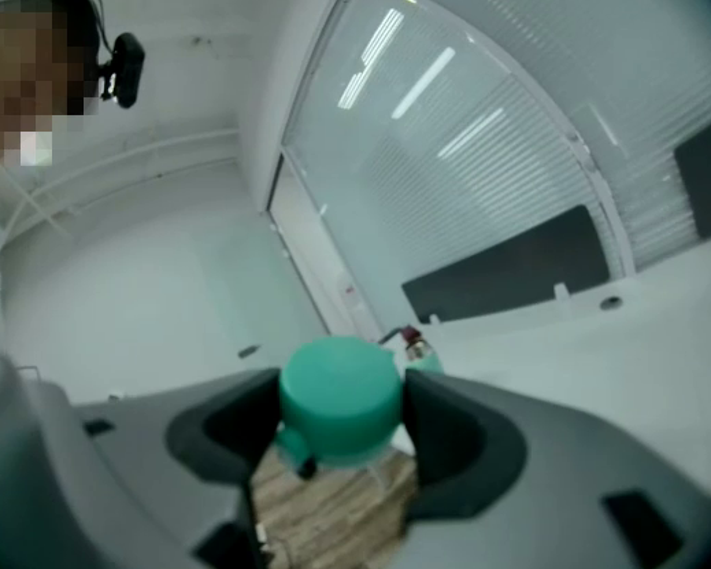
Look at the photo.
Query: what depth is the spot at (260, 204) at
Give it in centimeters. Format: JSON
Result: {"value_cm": 217.8}
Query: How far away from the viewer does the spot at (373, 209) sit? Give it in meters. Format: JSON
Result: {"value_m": 1.023}
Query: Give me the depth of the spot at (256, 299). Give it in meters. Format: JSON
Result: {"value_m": 1.967}
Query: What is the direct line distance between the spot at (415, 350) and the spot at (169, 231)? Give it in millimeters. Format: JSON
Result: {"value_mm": 2699}
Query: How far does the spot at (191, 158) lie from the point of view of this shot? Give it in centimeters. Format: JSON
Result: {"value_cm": 196.0}
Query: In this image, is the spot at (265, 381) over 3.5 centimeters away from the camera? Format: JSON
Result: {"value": true}
